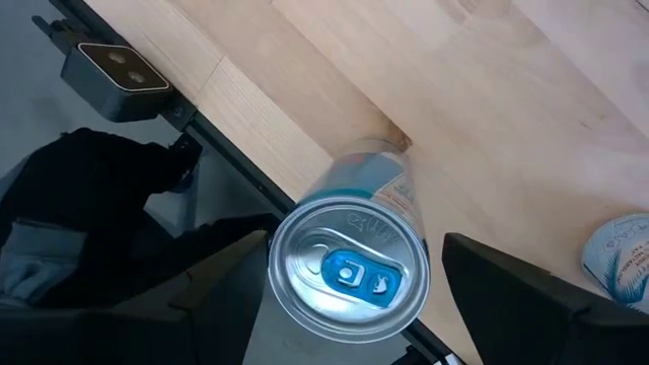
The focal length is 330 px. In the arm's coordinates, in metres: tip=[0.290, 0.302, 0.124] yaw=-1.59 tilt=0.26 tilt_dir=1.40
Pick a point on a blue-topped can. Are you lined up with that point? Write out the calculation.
Blue-topped can: at (349, 269)
Going straight down, the gripper lands at: (358, 239)
Offset right in the image: about -0.002 m
Offset up in the image: about -0.006 m
Image right, in the arm's axes = (cos(yaw), sin(yaw)) = (cos(-1.59), sin(-1.59)) = (-0.019, -1.000)
Image up, in the arm's axes = (-sin(yaw), cos(yaw)) = (1.000, -0.019)
Move = offset right * image right + offset up * image up = -0.002 * (-0.019, -1.000) + (-0.006) * (1.000, -0.019) = (-0.006, 0.002) m
New position = tip + move = (0.290, 0.302) + (-0.006, 0.002) = (0.284, 0.304) m
Distance to move = sqrt((-0.006)^2 + 0.002^2) = 0.006 m
Lined up (within 0.02 m)? 0.006 < 0.02, so yes
